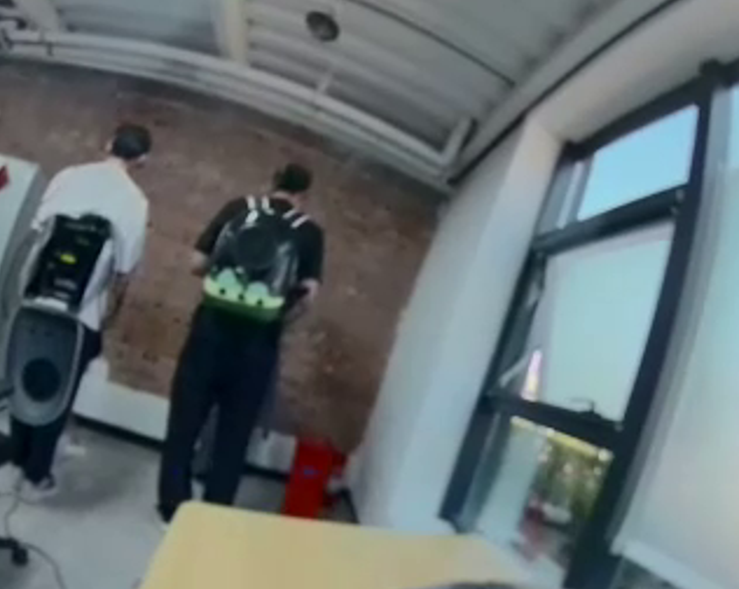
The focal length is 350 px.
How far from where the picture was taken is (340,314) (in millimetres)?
2817

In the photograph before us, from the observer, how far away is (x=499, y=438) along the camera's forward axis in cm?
160.6

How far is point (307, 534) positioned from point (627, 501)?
0.832m

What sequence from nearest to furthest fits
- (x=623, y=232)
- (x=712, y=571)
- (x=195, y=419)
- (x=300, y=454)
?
(x=712, y=571), (x=623, y=232), (x=195, y=419), (x=300, y=454)

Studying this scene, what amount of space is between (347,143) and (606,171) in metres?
1.975

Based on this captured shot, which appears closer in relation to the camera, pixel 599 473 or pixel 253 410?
pixel 599 473

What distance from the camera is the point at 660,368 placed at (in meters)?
0.734

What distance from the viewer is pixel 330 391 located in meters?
2.708

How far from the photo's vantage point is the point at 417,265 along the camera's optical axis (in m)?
2.975

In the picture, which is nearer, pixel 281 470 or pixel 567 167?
pixel 567 167

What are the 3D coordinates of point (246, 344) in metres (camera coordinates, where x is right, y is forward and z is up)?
(-0.566, 1.659, -0.210)

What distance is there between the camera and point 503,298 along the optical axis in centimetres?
177.5

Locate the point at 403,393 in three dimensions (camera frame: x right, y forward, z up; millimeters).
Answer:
(189, 2067, -588)

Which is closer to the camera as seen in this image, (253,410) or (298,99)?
(253,410)

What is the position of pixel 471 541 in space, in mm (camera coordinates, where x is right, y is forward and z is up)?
(195, 600, -519)

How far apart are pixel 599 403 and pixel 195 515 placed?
1.254 metres

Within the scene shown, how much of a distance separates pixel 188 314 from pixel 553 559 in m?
2.754

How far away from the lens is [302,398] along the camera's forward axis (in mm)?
2667

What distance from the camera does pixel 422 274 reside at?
284.8 centimetres

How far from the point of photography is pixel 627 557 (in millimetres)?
596

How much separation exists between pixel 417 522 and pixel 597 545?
1088mm

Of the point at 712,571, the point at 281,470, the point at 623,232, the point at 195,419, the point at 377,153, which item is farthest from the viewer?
the point at 377,153

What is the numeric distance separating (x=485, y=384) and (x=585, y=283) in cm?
70.5
